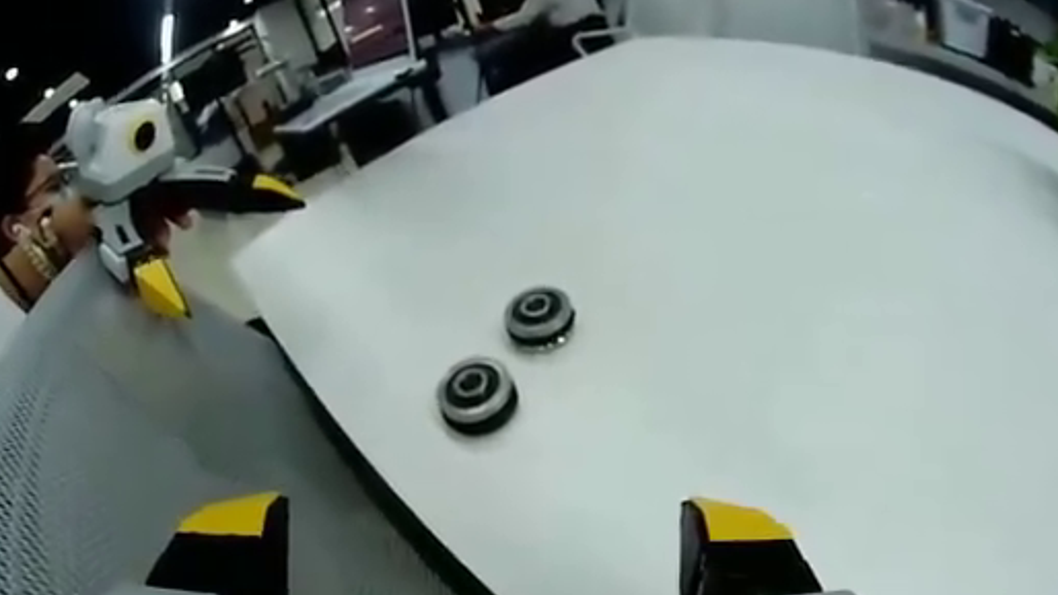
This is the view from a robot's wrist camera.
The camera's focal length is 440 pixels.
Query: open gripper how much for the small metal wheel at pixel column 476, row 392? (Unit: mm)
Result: Looks like 40 mm.
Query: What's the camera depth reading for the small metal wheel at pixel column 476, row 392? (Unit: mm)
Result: The camera is 223 mm from the small metal wheel at pixel column 476, row 392.
